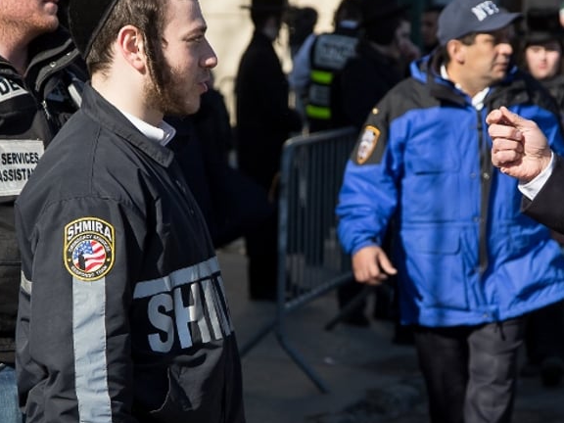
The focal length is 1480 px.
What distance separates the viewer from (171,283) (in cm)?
304

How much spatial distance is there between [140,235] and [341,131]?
20.1 feet

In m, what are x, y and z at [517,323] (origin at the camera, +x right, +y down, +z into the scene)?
(0.91, 0.43, 5.68)

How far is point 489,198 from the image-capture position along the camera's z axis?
570 cm

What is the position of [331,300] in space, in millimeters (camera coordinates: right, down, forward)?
(355, 635, 10602)

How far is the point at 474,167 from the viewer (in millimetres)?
5705

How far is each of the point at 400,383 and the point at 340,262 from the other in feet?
3.58

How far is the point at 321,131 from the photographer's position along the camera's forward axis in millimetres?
10360

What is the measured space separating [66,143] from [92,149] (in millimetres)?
89

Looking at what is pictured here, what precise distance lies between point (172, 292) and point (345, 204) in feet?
9.31

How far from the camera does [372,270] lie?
5.58m

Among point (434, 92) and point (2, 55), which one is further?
point (434, 92)

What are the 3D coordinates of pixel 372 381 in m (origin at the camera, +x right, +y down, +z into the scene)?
(0.51, 0.96, 8.34)

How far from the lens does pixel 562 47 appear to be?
9729 mm

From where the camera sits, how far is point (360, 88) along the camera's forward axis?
31.0 feet

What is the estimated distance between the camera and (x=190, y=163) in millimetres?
6193

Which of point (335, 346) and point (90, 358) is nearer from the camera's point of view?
point (90, 358)

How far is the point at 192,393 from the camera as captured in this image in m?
3.03

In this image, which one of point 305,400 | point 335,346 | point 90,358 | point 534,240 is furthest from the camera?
point 335,346

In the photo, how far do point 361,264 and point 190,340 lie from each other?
102 inches

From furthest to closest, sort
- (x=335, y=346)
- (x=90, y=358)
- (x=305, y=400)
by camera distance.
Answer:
(x=335, y=346), (x=305, y=400), (x=90, y=358)

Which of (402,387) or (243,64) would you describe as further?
(243,64)

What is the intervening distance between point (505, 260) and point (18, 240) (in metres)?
2.86
